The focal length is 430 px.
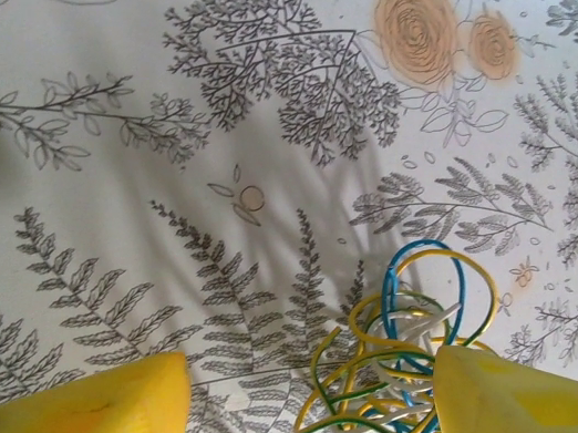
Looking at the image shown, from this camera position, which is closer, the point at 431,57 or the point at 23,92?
the point at 23,92

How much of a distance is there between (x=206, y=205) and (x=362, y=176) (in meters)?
0.054

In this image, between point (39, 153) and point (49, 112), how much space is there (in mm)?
10

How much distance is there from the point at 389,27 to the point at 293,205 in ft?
0.243

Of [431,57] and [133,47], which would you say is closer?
[133,47]

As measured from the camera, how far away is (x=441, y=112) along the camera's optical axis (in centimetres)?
16.1

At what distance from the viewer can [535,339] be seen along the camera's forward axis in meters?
0.184

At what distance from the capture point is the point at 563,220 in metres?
0.195

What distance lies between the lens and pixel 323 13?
0.138 m

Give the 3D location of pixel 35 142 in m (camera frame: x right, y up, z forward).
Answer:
(-0.059, 0.017, 0.102)

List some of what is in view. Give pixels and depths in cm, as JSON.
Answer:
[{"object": "floral tablecloth", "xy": [167, 114], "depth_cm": 11.6}]

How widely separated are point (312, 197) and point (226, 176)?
0.028m

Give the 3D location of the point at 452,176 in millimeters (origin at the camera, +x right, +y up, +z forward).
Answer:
(63, 15, 163)

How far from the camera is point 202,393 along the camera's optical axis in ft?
0.389

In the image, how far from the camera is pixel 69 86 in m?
0.105

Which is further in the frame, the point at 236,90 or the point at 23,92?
the point at 236,90

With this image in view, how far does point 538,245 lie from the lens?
0.186 metres

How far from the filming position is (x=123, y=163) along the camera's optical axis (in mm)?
111
